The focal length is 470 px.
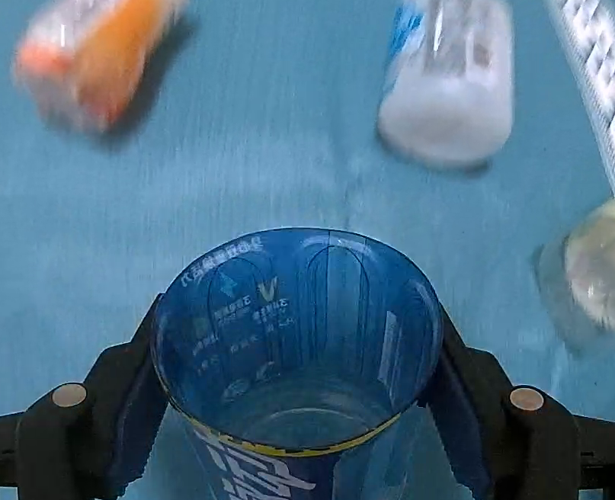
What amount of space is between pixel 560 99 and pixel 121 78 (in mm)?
255

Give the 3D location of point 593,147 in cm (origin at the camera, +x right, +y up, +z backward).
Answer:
(18.0, 5.9, -25.1)

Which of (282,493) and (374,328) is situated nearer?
(282,493)

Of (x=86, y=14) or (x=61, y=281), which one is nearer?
(x=86, y=14)

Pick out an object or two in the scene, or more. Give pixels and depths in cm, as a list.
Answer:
- blue cup [296,374]: 13.2 cm
- counter [168,176]: 21.7 cm

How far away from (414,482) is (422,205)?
0.442 feet

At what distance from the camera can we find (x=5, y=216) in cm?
20.3

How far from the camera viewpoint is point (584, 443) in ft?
0.23

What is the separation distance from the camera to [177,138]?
0.22 m

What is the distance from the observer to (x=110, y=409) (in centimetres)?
7.7

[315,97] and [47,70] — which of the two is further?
[315,97]

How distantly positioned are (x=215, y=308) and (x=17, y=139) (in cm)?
18.1

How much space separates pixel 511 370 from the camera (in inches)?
8.37

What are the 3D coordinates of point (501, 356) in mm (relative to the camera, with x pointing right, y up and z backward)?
(95, -54, -214)

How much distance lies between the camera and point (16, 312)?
193 millimetres

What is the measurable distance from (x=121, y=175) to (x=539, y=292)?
219 millimetres

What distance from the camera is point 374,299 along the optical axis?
0.11 metres

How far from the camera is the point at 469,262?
8.79 inches
